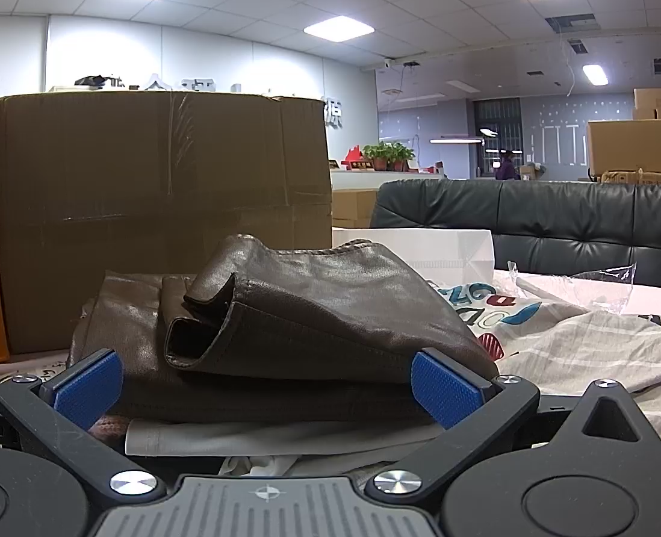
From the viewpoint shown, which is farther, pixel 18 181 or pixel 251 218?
pixel 251 218

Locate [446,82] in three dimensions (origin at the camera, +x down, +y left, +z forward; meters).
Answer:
(-2.536, -1.675, 5.738)

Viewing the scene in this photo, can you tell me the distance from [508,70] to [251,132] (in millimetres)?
5867

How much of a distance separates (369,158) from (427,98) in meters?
2.495

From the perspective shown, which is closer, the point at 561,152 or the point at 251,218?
the point at 251,218

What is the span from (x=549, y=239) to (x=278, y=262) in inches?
55.70

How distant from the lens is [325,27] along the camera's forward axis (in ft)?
13.763

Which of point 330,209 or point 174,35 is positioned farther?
point 174,35

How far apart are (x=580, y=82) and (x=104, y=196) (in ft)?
22.231

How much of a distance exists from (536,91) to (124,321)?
6888 mm

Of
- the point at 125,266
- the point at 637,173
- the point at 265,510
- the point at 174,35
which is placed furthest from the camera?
the point at 174,35

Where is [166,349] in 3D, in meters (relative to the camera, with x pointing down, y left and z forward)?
(0.038, 0.074, 0.193)

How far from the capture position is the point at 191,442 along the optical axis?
20.2cm

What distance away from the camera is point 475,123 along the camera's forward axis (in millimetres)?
6143

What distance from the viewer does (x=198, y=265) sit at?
1.586 feet

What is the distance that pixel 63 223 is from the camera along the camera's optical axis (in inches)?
15.46

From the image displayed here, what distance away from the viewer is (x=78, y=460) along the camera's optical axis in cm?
5.8

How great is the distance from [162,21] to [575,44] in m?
4.432

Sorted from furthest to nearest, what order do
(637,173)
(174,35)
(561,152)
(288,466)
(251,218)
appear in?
(561,152), (174,35), (637,173), (251,218), (288,466)

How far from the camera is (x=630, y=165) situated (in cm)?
145.2

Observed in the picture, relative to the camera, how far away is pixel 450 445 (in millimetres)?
68

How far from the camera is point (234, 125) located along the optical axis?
1.598 ft

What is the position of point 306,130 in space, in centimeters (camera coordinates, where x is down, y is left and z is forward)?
(-17.1, 2.7, 54.2)
